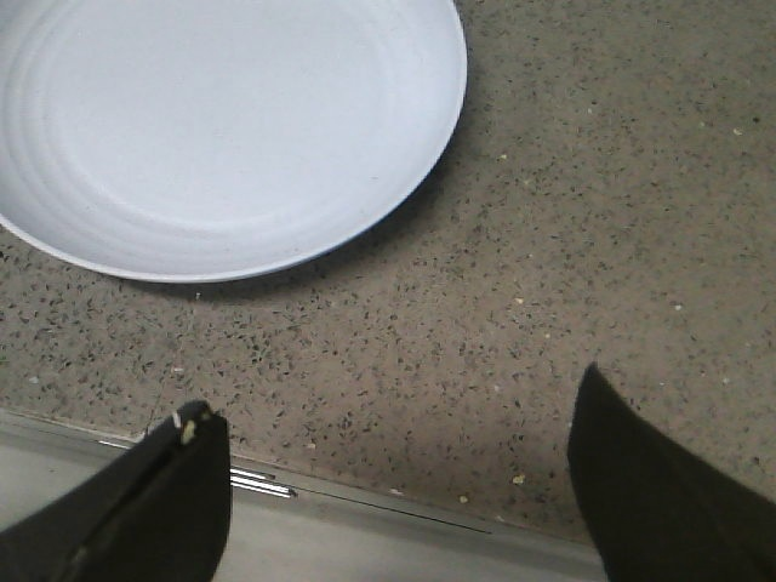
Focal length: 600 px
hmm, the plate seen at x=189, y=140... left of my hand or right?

left

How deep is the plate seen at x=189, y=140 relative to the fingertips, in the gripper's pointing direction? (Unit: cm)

about 18.3 centimetres

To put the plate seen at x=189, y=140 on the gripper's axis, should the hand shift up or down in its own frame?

up

